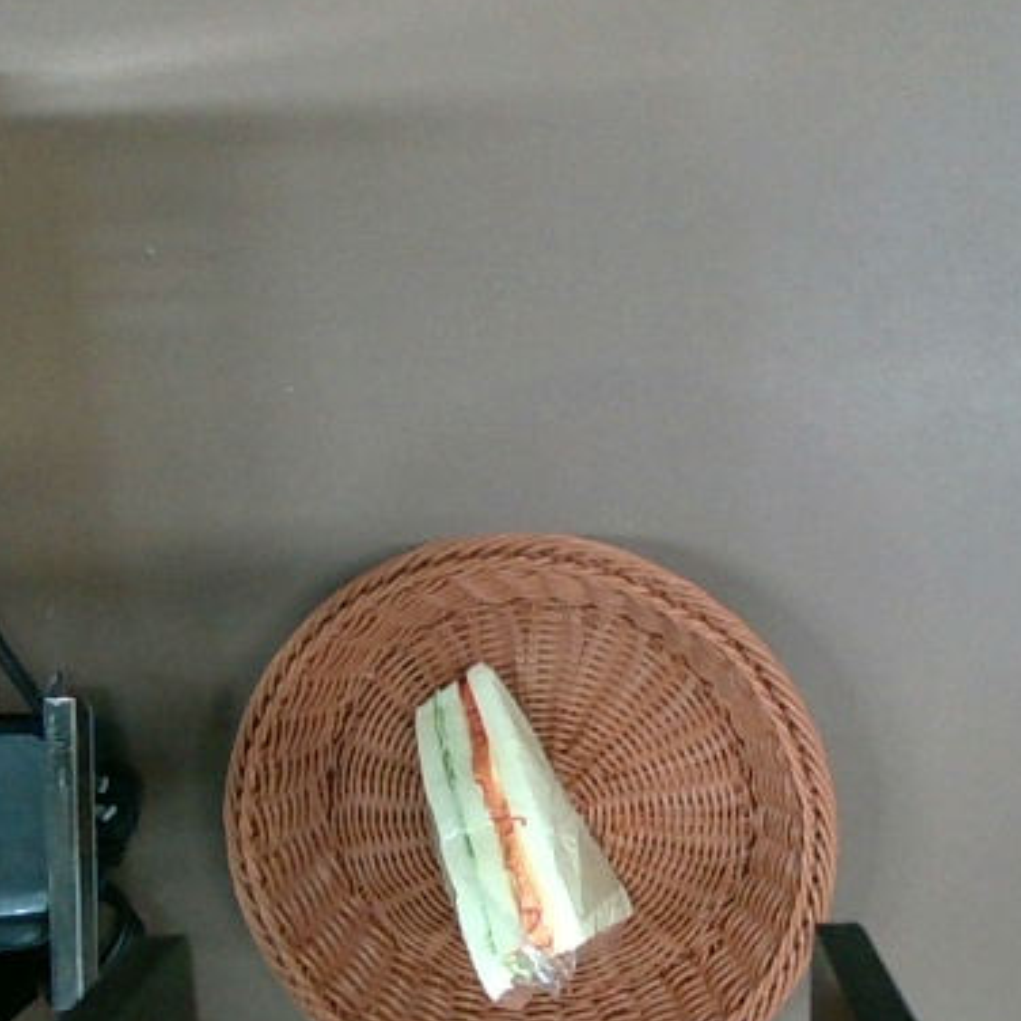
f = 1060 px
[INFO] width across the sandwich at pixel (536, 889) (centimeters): 6
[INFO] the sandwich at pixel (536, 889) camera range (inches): 17
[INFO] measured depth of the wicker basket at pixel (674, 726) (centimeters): 53
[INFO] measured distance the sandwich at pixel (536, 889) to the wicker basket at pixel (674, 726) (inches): 5
